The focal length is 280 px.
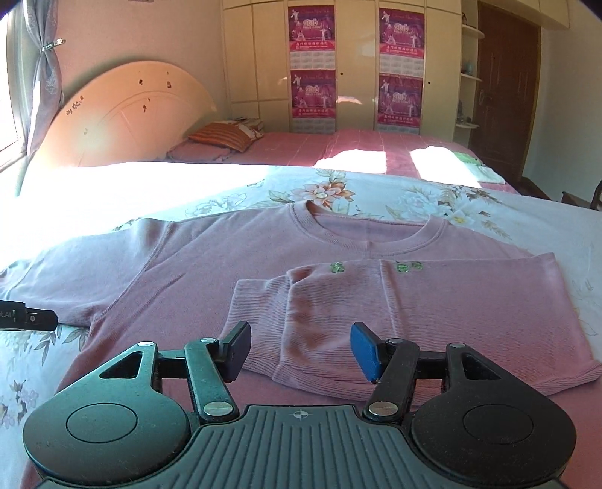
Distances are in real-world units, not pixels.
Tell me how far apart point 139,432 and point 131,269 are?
308mm

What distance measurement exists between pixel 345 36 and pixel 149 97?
5.394 feet

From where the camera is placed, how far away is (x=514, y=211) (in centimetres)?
36.7

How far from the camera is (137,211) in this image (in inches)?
16.27

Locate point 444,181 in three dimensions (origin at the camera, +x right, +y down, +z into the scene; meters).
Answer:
(0.615, -0.340, 1.060)

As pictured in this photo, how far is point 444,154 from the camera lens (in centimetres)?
131.1

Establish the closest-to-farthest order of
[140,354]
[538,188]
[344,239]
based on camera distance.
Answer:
1. [140,354]
2. [344,239]
3. [538,188]

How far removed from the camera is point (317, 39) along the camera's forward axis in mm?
1830

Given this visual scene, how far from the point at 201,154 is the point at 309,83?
127.6 cm

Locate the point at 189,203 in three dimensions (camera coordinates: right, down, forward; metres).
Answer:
(-0.179, -0.092, 0.418)

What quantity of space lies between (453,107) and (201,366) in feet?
9.056

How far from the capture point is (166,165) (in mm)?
569

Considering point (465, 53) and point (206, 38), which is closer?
point (206, 38)

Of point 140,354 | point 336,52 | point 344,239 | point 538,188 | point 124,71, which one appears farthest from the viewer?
point 538,188

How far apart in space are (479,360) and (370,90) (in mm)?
2550

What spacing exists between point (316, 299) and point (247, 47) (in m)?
2.605

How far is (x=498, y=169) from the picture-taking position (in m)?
2.572

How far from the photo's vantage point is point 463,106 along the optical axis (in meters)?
2.249

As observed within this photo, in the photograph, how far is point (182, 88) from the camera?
152.7 cm

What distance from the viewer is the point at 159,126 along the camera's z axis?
4.620 feet

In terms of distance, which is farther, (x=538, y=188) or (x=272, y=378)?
(x=538, y=188)

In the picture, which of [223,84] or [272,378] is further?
[223,84]

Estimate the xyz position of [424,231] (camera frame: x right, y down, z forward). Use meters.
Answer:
(0.151, -0.036, 0.321)
